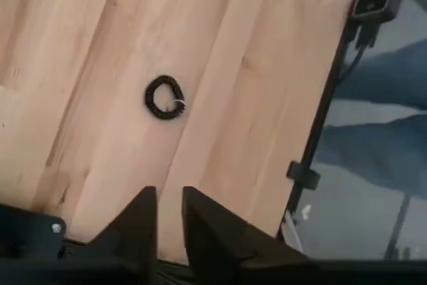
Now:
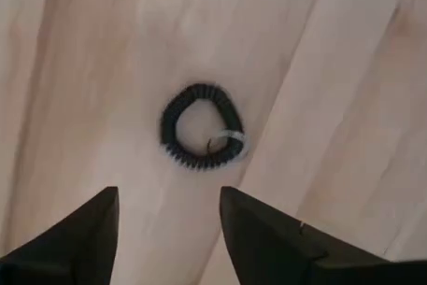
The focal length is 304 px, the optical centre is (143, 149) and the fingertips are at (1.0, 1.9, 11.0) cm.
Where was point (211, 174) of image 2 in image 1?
[169, 124]
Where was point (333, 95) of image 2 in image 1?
[223, 91]
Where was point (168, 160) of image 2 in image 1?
[148, 114]
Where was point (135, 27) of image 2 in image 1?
[135, 46]
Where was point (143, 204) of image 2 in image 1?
[133, 137]
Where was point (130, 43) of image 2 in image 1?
[133, 53]
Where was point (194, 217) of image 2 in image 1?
[159, 149]
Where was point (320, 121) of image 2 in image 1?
[218, 103]
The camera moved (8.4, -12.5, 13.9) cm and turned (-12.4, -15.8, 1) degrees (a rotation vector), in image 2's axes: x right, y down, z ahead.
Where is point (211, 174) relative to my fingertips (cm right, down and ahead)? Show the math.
In image 1: (169, 124)
Lens distortion: small
With the camera's turn undone = (169, 124) rotated by (12.4, 15.8, -1) degrees = (260, 50)
Parallax in y = 50 − 174 = -124 px
Pixels from centre = 50 − 149 = -99 px
Depth = (focal length × move down − pixels from centre × move ahead) ÷ parallax = (304 × (-12.5) − (-99) × 13.9) ÷ (-124) = (-3800 − (-1376.1)) ÷ (-124) = -2423.9 ÷ (-124) = 19.5 cm
Right of the camera = (x − centre x) × depth ÷ focal length = (211 − 143) × 19.5 ÷ 304 = 4.4 cm
Down from the camera = (y − centre y) × depth ÷ focal length = (174 − 149) × 19.5 ÷ 304 = 1.6 cm
From the fingertips = (right, down, depth) − fingertips = (4.4, 1.6, 19.5) − (1.0, 1.9, 11.0) = (3.4, -0.3, 8.5) cm
If I closed now, would that point be between the fingertips? no
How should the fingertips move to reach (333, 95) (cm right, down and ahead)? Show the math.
In image 1: (223, 91)
Lens distortion: small
With the camera's turn undone = (223, 91) rotated by (12.4, 15.8, -1) degrees = (331, 3)
Parallax in y = 3 − 95 = -92 px
Pixels from centre = 3 − 149 = -146 px
Depth = (focal length × move down − pixels from centre × move ahead) ÷ parallax = (304 × (-12.5) − (-146) × 13.9) ÷ (-92) = (-3800 − (-2029.4)) ÷ (-92) = -1770.6 ÷ (-92) = 19.2 cm
Right of the camera = (x − centre x) × depth ÷ focal length = (333 − 143) × 19.2 ÷ 304 = 12.0 cm
Down from the camera = (y − centre y) × depth ÷ focal length = (95 − 149) × 19.2 ÷ 304 = -3.4 cm
From the fingertips = (right, down, depth) − fingertips = (12.0, -3.4, 19.2) − (1.0, 1.9, 11.0) = (11.0, -5.3, 8.2) cm
If I closed now, would that point be between the fingertips? no
